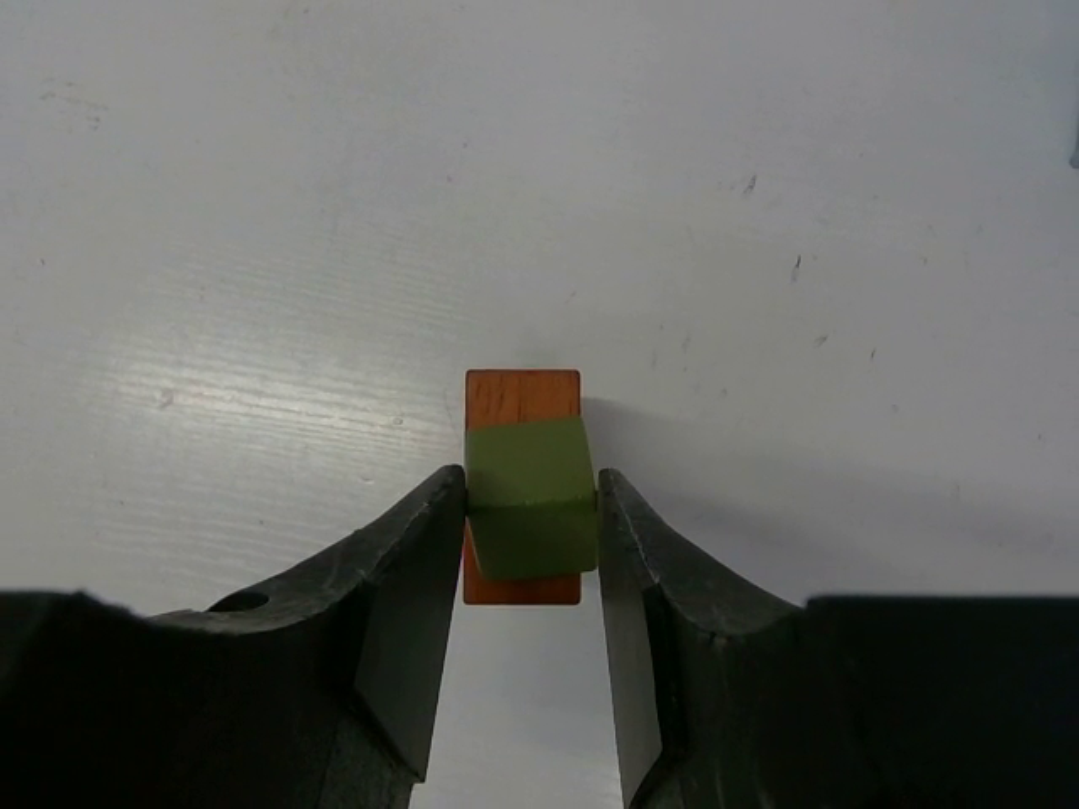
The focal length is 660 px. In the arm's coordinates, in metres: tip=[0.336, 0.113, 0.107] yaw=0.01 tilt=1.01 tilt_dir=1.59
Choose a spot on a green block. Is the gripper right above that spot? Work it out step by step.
Green block: at (533, 518)
Spot straight below the gripper: (528, 484)
Gap right in the picture ≈ 0.002 m
Gap up in the picture ≈ -0.008 m
Picture right, in the arm's axes = (cos(yaw), sin(yaw)) = (cos(0.01), sin(0.01)) = (1.000, 0.010)
Picture up, in the arm's axes = (-sin(yaw), cos(yaw)) = (-0.010, 1.000)
Move = gap right × picture right + gap up × picture up = 0.002 × (1.000, 0.010) + (-0.008) × (-0.010, 1.000) = (0.002, -0.008) m
Goal = tip + move = (0.336, 0.113) + (0.002, -0.008) = (0.338, 0.105) m
Length of the move = √(0.002² + (-0.008)²) = 0.008 m
Lined up (within 0.02 m)? 0.008 < 0.02, so yes
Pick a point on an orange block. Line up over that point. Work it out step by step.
Orange block: at (499, 396)
Spot straight below the gripper: (528, 484)
Gap right in the picture ≈ -0.008 m
Gap up in the picture ≈ 0.022 m
Picture right, in the arm's axes = (cos(yaw), sin(yaw)) = (cos(0.01), sin(0.01)) = (1.000, 0.010)
Picture up, in the arm's axes = (-sin(yaw), cos(yaw)) = (-0.010, 1.000)
Move = gap right × picture right + gap up × picture up = -0.008 × (1.000, 0.010) + 0.022 × (-0.010, 1.000) = (-0.008, 0.022) m
Goal = tip + move = (0.336, 0.113) + (-0.008, 0.022) = (0.328, 0.135) m
Length of the move = √((-0.008)² + 0.022²) = 0.023 m
Lined up before the move (within 0.02 m)? 0.023 ≥ 0.02, so no
